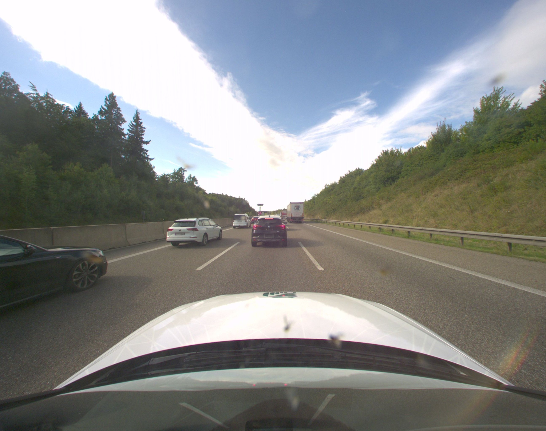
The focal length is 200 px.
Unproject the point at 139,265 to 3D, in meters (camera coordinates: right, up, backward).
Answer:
(-4.32, -1.61, -6.44)

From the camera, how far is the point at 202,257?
7579mm

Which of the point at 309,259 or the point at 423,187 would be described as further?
the point at 423,187

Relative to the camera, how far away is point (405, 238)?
12.6 meters

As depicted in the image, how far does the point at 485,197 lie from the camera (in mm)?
13142

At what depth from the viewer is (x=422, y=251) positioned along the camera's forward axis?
8214 millimetres

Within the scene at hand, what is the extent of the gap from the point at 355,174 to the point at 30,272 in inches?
2643

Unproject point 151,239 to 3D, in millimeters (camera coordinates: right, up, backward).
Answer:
(-7883, -1575, -12907)

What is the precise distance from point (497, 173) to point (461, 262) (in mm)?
17779

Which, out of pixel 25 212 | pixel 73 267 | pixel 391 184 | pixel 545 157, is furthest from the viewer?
pixel 391 184

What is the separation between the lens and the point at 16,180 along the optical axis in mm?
25574

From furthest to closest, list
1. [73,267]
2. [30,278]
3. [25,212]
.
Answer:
[25,212], [73,267], [30,278]

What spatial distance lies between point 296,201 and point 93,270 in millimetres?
35084

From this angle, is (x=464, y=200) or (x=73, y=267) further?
(x=464, y=200)

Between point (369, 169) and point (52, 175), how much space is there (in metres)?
68.5

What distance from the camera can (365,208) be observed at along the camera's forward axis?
3186 centimetres

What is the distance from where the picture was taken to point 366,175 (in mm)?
53081

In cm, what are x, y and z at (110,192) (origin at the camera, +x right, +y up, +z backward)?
(-3032, 397, -3719)

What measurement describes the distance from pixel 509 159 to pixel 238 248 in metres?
25.3

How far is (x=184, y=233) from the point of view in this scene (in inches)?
388

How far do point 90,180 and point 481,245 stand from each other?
5238 centimetres

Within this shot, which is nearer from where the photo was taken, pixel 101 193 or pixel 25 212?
pixel 25 212

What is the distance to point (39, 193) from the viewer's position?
27692 mm
